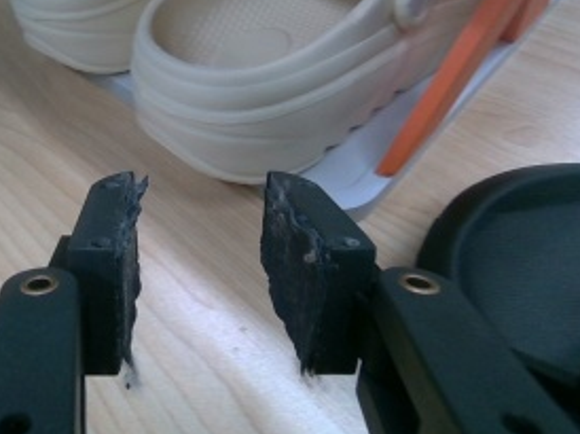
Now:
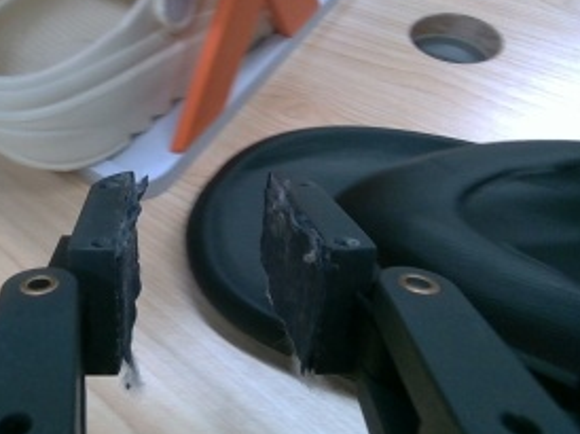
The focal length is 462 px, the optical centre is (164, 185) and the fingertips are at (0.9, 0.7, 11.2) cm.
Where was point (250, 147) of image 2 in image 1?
[487, 180]
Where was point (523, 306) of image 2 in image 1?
out of view
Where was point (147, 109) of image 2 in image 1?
[352, 118]
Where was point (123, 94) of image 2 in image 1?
[340, 98]
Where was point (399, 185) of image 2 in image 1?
out of view
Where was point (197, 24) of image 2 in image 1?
[429, 19]
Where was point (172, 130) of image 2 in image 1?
[381, 146]
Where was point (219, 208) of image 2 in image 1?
[465, 258]
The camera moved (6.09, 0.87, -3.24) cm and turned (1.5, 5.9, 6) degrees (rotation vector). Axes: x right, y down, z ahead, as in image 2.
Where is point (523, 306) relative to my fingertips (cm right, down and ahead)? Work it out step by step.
In image 1: out of view, so can't triangulate
Depth ≈ 12.0 cm
Right of the camera = (x - centre x) × depth / focal length = (523 - 164) × 12.0 / 462 = 9.3 cm
Down from the camera = (y - centre y) × depth / focal length = (306 - 185) × 12.0 / 462 = 3.1 cm
From the fingertips = (right, down, depth) - fingertips = (9.3, 3.1, 12.0) - (0.9, 0.7, 11.2) = (8.4, 2.4, 0.8) cm
Is that point where the fingertips would close? no
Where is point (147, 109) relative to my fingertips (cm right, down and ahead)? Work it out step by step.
In image 1: (352, 118)
Lens distortion: small
With the camera's turn undone = (352, 118) rotated by (-1.5, -5.9, -6) degrees = (291, 116)
Parallax in x = 291 - 147 = 144 px
Pixels from centre = 291 - 164 = 127 px
Depth = (focal length × move right - pixels from centre × move ahead) / parallax = (462 × 6.09 - 127 × (-3.24)) / 144 = (2813.58 - (-411.48)) / 144 = 3225.06 / 144 = 22.4 cm
Right of the camera = (x - centre x) × depth / focal length = (147 - 164) × 22.4 / 462 = -0.8 cm
Down from the camera = (y - centre y) × depth / focal length = (109 - 185) × 22.4 / 462 = -3.7 cm
From the fingertips = (right, down, depth) - fingertips = (-0.8, -3.7, 22.4) - (0.9, 0.7, 11.2) = (-1.7, -4.4, 11.2) cm
Is that point where the fingertips would close? no
